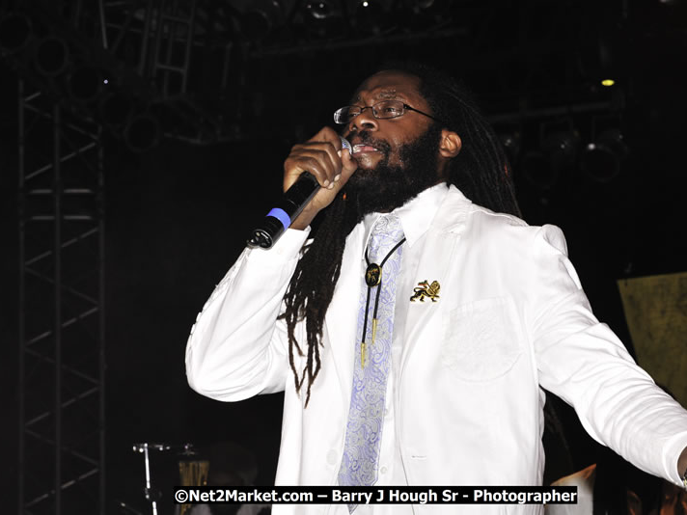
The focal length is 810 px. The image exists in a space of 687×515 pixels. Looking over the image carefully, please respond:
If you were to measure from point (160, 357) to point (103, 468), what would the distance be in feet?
4.29

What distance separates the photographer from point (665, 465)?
125cm

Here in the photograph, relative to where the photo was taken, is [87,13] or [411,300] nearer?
[411,300]

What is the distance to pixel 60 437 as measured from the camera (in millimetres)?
6025

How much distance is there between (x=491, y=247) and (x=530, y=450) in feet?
1.44

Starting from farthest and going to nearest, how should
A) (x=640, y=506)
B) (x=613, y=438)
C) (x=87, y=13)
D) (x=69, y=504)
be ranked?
1. (x=69, y=504)
2. (x=87, y=13)
3. (x=640, y=506)
4. (x=613, y=438)

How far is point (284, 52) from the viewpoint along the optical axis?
6.92 metres

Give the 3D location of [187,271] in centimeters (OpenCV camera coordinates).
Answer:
(-141, 13, 738)

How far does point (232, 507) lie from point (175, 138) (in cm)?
381

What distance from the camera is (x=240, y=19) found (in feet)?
19.7

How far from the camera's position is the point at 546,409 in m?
1.97

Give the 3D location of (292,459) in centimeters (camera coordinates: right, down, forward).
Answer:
(-11, 44, 175)

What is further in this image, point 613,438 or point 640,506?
point 640,506

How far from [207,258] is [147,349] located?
98 centimetres

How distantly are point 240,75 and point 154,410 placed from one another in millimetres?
3056

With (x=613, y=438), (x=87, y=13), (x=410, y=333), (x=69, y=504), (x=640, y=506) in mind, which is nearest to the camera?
(x=613, y=438)

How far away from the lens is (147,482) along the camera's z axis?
4031 mm

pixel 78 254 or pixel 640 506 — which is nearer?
pixel 640 506

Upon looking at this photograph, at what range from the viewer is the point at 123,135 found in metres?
6.10

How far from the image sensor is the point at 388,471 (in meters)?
1.65

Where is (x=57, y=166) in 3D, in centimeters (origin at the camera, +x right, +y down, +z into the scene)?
(-220, -70, 627)

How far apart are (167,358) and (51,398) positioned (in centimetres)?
120

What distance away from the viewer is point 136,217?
7.28 m
